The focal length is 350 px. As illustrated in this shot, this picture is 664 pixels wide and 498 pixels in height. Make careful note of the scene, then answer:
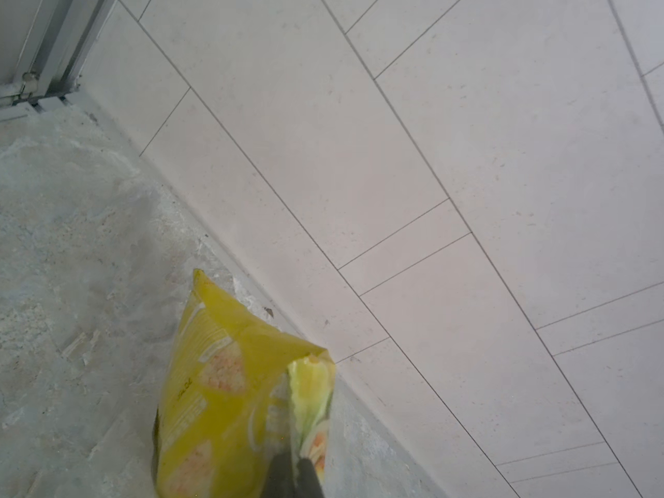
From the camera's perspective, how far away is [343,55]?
0.312m

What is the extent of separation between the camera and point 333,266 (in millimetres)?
395

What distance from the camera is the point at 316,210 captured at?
1.220 ft

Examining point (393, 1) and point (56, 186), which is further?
point (393, 1)

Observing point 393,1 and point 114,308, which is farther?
point 393,1

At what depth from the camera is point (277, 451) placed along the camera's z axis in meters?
0.084

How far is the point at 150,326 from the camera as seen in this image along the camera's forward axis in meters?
0.228

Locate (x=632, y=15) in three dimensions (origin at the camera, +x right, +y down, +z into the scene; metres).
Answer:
(0.210, -0.155, 0.286)

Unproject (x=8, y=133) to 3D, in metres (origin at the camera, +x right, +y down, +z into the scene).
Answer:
(-0.228, -0.077, 0.221)

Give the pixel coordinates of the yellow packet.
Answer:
(219,399)

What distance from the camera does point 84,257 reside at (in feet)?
0.702

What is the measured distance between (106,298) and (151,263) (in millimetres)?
51

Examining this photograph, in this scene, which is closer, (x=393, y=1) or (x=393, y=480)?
(x=393, y=1)

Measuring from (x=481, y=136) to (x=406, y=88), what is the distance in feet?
0.251

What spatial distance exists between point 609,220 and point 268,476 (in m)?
0.375

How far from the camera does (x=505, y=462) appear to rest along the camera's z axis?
483 mm

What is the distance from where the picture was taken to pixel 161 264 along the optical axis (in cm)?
26.7

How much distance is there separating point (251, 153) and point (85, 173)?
0.153m
